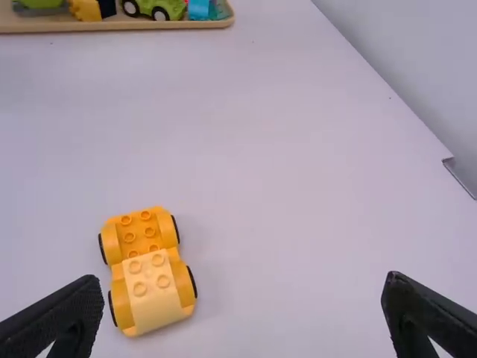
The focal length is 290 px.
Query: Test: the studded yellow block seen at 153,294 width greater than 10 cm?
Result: no
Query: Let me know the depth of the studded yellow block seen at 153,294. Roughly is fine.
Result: Roughly 20 cm.
